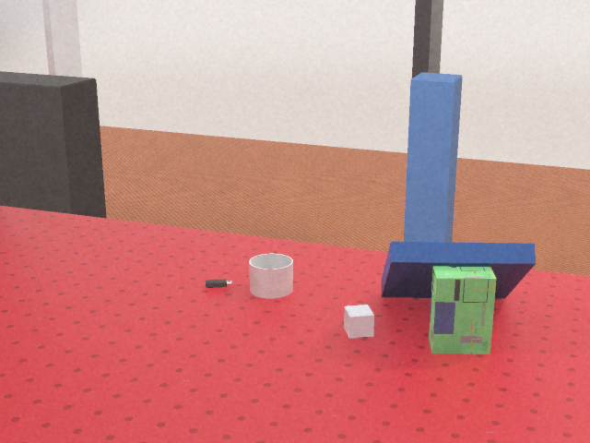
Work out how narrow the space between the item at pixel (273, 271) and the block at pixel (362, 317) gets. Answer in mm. 113 millimetres.
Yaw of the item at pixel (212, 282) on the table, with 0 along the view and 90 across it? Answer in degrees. 82 degrees.
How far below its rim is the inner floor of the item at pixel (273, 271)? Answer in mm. 31 millimetres.
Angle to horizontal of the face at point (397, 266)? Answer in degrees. 39 degrees.
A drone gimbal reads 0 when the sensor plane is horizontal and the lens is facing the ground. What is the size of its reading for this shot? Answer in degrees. 72 degrees.
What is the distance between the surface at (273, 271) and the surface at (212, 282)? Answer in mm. 88 millimetres.
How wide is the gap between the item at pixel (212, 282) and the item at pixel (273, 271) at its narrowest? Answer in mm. 24 millimetres.
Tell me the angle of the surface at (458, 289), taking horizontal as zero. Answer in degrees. 90 degrees.
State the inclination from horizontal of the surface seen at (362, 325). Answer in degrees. 90 degrees.
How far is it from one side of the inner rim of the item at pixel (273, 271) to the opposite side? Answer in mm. 52 millimetres.
